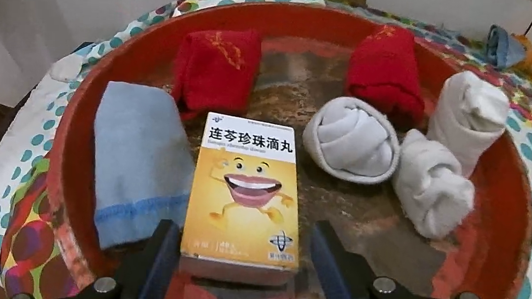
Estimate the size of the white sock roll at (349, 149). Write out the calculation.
Actual span ≈ 4.7 cm
Opposite edges: (331, 175), (377, 109)
Span in the image = sqrt((377 - 331)^2 + (175 - 109)^2) = 80 px
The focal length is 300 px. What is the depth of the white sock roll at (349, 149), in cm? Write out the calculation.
Distance from the camera = focal length * actual span / span in the image = 300 * 4.7 / 80 = 17.6 cm
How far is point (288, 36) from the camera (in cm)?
30.4
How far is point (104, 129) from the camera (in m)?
0.158
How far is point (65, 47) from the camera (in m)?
0.660
